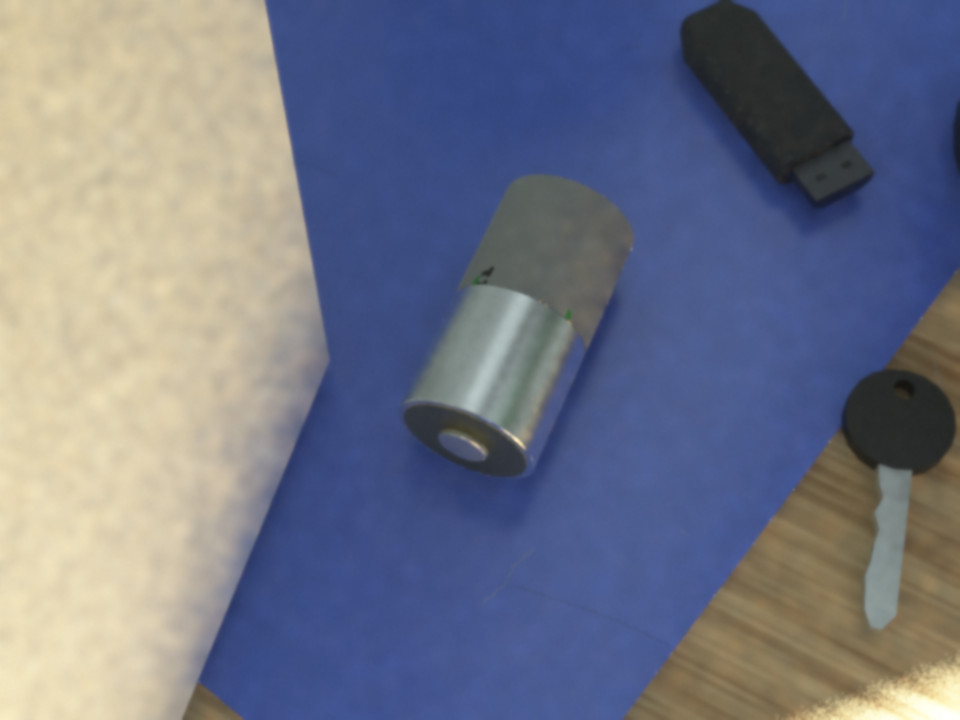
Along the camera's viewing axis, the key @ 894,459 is 27.0 centimetres out.
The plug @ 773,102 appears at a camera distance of 29.8 centimetres.
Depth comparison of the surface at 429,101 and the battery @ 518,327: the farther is the surface at 429,101.
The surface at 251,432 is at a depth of 24.0 centimetres.
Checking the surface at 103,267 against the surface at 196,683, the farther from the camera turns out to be the surface at 196,683.
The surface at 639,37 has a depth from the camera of 31.7 centimetres.
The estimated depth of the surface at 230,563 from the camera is 25.1 centimetres.
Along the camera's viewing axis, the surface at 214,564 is 24.1 centimetres out.
